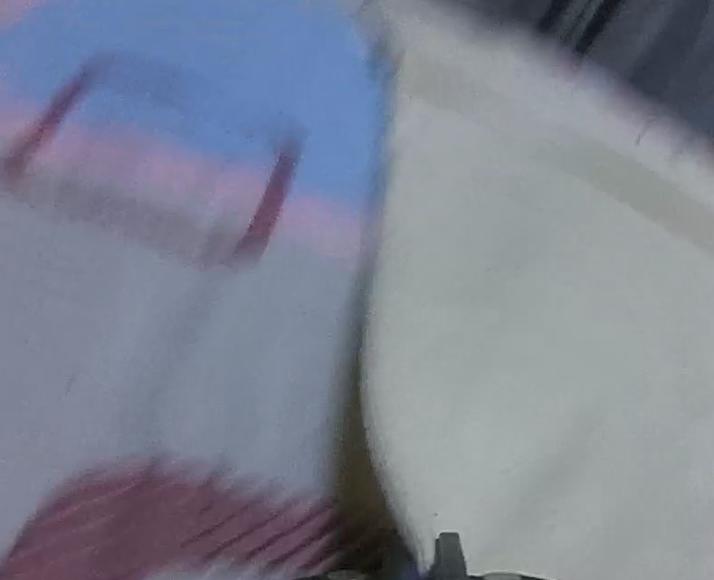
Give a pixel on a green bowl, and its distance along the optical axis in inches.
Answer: I can't tell, because I don't see any green bowl.
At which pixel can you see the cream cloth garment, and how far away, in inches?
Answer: (585, 353), 11.1 inches
